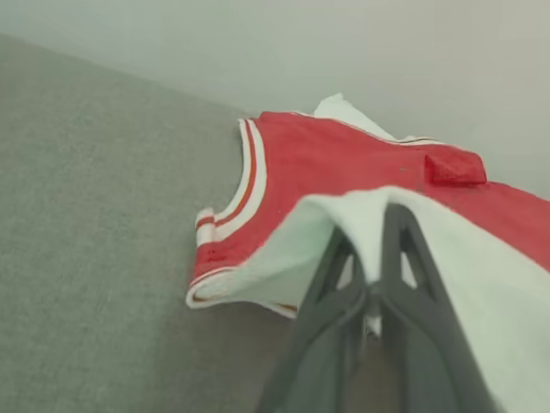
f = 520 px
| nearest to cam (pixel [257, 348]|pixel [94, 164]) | pixel [257, 348] |
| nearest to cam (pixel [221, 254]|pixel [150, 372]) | pixel [150, 372] |
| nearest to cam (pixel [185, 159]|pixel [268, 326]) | pixel [268, 326] |
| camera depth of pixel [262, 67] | 55.0 cm |
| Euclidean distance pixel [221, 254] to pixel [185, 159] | 8.5 cm |
